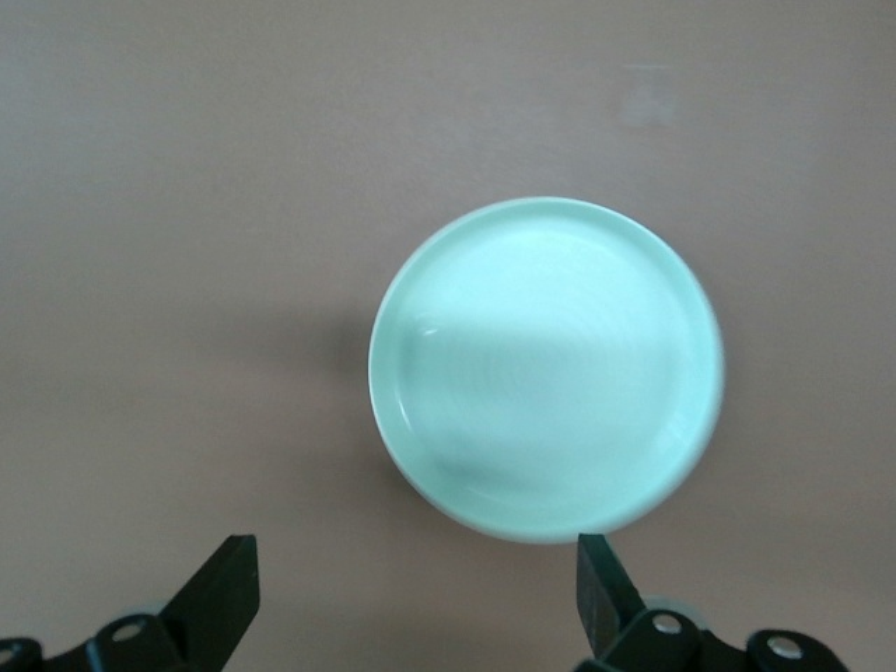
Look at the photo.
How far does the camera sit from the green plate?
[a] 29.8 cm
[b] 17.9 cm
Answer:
a
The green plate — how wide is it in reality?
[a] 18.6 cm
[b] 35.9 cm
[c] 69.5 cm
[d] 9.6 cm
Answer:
a
